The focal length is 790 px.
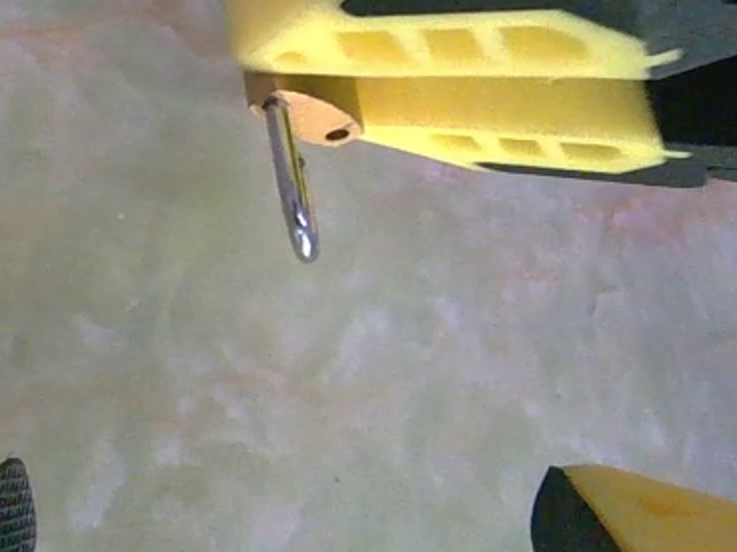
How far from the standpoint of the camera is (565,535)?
0.309ft

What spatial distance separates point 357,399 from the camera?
6.83 inches

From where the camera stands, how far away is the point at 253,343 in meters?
0.153

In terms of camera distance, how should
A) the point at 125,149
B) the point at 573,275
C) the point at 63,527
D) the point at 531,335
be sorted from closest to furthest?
the point at 63,527
the point at 125,149
the point at 531,335
the point at 573,275

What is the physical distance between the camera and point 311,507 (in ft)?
0.515

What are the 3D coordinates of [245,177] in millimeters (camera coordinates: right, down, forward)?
(-25, -20, 158)

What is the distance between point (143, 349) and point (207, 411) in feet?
0.057

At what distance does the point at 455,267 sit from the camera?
214 millimetres

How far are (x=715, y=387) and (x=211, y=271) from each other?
0.900 ft

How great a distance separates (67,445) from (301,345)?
0.056 m

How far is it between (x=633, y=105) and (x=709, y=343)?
266mm

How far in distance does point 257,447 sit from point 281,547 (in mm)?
19

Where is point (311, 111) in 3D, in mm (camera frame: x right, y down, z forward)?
(-9, -27, 128)

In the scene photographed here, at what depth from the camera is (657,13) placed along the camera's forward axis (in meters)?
0.084

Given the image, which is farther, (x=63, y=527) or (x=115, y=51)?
(x=115, y=51)

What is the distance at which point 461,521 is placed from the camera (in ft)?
0.638

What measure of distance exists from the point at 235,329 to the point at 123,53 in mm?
56

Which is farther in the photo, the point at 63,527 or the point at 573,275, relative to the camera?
the point at 573,275

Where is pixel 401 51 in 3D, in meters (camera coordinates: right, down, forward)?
(0.004, -0.030, 0.104)

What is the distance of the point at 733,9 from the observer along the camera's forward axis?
0.280 feet

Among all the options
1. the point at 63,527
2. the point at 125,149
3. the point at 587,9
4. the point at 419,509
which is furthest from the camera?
the point at 419,509

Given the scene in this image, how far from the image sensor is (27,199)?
0.119 m

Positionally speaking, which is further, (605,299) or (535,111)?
(605,299)
